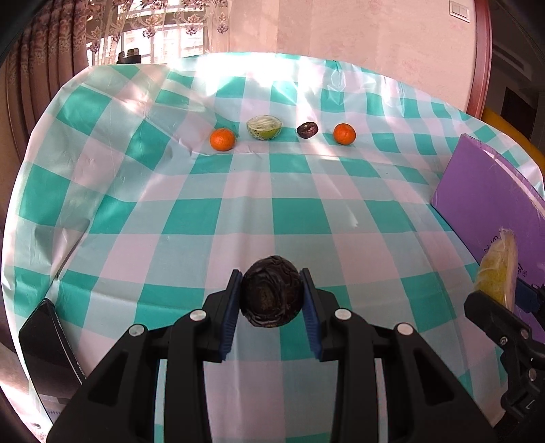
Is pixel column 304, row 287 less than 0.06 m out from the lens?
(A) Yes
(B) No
B
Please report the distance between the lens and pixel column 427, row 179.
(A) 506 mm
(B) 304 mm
B
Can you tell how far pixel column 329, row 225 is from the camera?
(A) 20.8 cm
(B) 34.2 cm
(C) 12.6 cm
A
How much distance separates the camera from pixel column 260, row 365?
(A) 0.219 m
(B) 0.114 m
B
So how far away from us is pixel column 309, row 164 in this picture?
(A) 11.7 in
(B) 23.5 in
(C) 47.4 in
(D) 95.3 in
A
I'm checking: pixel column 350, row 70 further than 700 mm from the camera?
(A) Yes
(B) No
B
